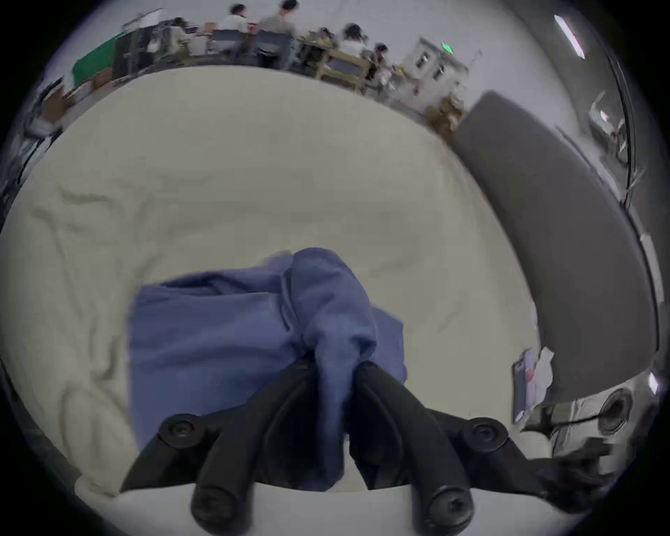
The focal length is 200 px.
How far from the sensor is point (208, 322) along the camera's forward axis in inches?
4.70

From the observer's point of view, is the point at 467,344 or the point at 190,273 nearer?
the point at 190,273

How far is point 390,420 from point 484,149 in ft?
3.798

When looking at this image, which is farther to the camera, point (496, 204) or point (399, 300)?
point (496, 204)

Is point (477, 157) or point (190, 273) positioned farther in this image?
point (477, 157)

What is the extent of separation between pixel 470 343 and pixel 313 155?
43.2 centimetres

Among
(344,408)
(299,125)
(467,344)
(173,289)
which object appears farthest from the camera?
(299,125)

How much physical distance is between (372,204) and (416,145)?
50.3 centimetres

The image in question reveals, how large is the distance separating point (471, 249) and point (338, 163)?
35.1cm

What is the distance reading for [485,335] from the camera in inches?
11.26

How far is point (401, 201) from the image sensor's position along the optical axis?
1.179 ft

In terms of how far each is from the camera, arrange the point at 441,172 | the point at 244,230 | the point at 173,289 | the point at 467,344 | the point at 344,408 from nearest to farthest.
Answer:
the point at 344,408
the point at 173,289
the point at 244,230
the point at 467,344
the point at 441,172

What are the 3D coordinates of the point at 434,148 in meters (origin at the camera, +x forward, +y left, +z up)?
(0.700, -0.441, 0.533)

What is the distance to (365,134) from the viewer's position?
0.470 metres

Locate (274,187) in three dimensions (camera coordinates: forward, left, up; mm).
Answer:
(261, 86, 117)

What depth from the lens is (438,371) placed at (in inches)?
8.59

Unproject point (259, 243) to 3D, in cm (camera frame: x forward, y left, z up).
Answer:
(21.4, 8.6, 2.9)

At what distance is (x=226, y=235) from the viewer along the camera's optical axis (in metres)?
0.203

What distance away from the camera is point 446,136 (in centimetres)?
356.1

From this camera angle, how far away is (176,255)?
0.169 m

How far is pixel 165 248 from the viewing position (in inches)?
6.55

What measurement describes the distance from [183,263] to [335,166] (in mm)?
297

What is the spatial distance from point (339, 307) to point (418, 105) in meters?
6.597
